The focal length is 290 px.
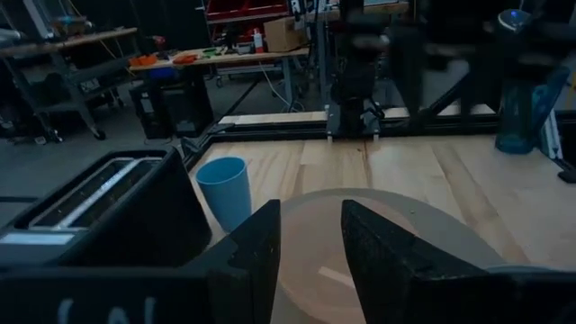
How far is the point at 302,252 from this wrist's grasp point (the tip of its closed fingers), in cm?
30.9

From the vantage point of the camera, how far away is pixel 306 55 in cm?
284.5

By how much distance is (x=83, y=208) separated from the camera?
313 mm

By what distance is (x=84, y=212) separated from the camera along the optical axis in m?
0.30

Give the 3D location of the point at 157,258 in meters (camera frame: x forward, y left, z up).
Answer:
(0.347, 0.158, -0.112)

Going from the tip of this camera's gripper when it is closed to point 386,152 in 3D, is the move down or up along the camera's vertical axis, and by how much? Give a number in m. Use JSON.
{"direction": "up", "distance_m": 0.047}

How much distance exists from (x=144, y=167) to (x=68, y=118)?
438.0 centimetres

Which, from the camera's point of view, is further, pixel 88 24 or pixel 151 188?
pixel 88 24

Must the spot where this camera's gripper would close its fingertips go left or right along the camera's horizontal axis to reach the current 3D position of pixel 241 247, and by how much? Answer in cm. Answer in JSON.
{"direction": "left", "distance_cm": 2.1}

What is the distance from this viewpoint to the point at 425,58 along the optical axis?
0.834 ft

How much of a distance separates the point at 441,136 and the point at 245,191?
0.49 meters

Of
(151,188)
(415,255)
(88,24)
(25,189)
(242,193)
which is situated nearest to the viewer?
(415,255)

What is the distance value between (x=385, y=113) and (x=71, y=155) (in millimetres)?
3476

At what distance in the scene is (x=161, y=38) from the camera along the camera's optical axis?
3.32m

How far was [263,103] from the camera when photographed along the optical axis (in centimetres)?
358.1

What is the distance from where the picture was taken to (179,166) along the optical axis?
0.41 metres

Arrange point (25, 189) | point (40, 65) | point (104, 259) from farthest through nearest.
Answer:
point (40, 65)
point (25, 189)
point (104, 259)

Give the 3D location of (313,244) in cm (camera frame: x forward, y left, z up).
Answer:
(42.0, -3.4, -11.4)

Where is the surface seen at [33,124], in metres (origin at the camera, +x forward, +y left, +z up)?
(3.616, 3.213, 0.508)

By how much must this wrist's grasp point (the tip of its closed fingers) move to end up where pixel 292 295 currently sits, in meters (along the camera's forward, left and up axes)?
(0.206, 0.008, -0.123)

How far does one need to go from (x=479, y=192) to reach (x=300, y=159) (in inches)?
13.80

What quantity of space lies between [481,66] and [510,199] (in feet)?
1.07

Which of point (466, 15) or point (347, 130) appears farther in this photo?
point (347, 130)

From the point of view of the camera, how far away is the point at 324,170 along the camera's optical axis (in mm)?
611

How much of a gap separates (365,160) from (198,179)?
355 mm

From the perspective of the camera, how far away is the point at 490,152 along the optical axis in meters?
0.60

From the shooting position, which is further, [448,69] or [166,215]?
[166,215]
